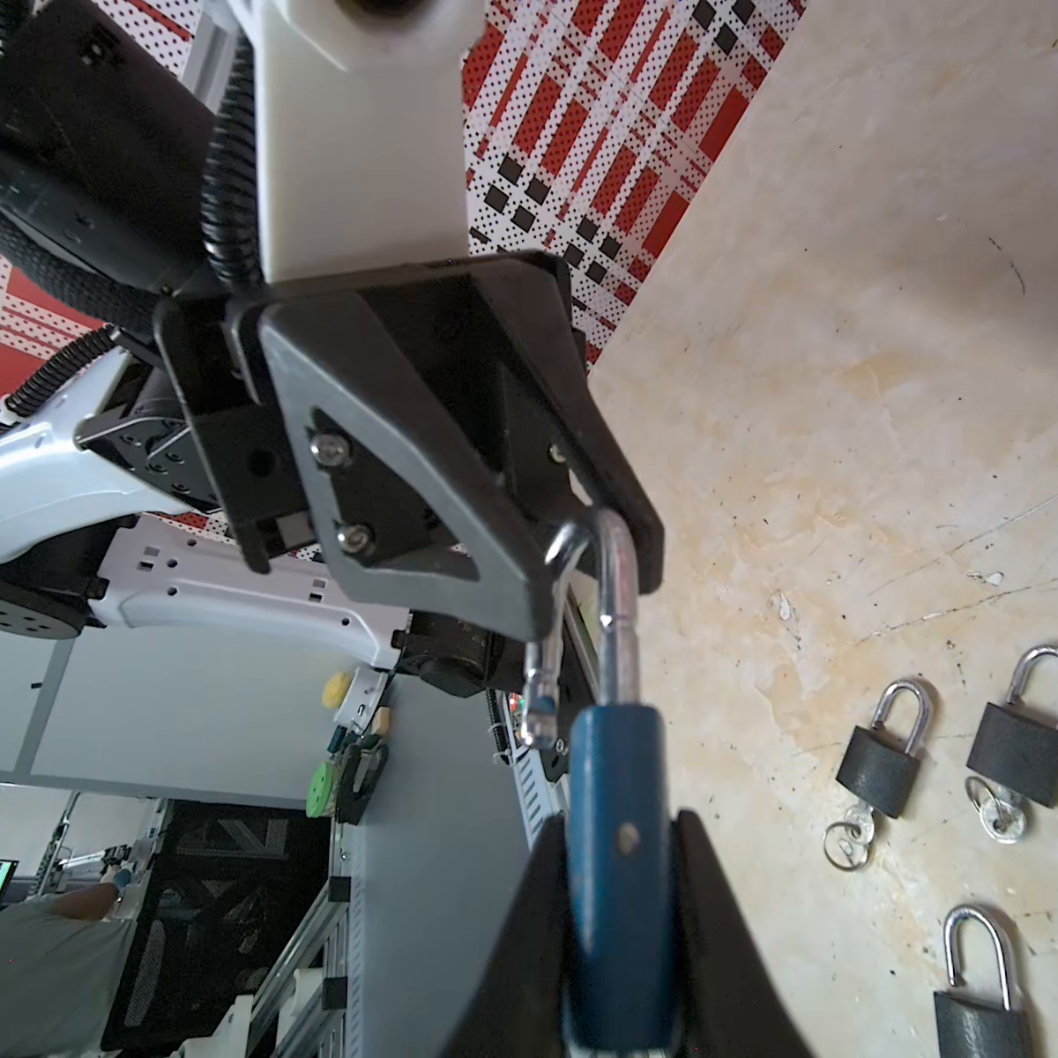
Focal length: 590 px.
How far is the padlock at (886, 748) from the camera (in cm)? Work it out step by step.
Physical span: about 6.0 cm
Edge pixels: (866, 802), (913, 679)
Apparent span = sqrt((913 - 866)^2 + (802 - 679)^2) = 132 px
Distance from the camera = focal length * physical span / apparent span = 590 * 6.0 / 132 = 26.8 cm
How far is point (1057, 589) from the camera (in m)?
0.259
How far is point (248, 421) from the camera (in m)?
0.132
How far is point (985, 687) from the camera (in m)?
0.268
